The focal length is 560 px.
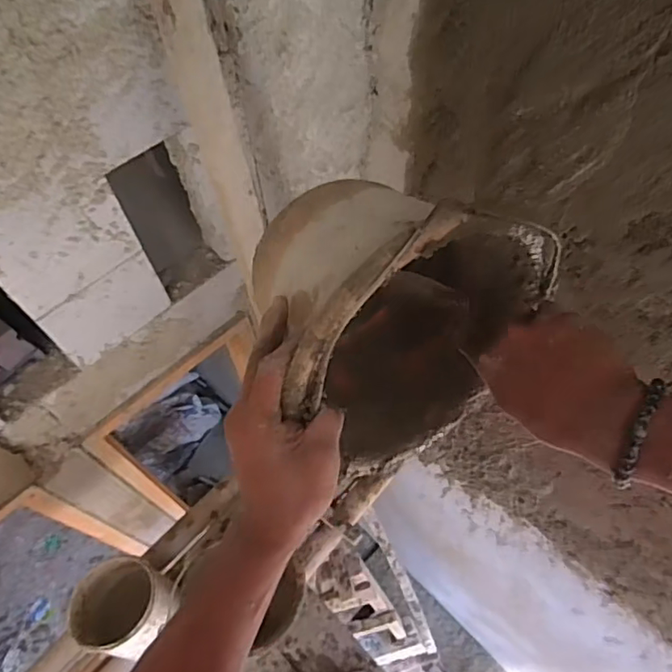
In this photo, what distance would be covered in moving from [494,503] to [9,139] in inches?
48.25

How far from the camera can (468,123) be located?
0.632 meters

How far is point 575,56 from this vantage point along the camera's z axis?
0.482 meters

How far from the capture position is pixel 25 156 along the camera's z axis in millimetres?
860

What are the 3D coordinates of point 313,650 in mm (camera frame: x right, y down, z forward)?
(-44, 696, 1276)

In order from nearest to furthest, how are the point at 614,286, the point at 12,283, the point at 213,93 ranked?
the point at 614,286 → the point at 213,93 → the point at 12,283

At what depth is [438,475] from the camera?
1.564m

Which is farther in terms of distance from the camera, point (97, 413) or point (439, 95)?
point (97, 413)

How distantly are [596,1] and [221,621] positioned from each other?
538mm

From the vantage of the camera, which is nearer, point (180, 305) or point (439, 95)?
point (439, 95)

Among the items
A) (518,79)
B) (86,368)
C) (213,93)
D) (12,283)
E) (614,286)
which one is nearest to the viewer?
(518,79)

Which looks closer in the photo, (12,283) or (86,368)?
(12,283)

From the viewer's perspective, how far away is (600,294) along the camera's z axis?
643mm

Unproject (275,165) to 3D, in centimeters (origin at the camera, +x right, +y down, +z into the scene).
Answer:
(-11.8, -34.6, 114.9)

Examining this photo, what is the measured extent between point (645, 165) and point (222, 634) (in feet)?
1.687

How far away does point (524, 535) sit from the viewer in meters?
1.362

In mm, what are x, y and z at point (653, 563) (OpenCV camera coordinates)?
(574, 410, 976)

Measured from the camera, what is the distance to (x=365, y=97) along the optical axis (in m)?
0.769

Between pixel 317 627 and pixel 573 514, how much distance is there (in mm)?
625

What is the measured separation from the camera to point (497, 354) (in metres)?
0.363

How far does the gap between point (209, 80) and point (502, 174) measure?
1.580 feet

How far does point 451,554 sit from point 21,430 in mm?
1483

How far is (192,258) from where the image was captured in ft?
4.396
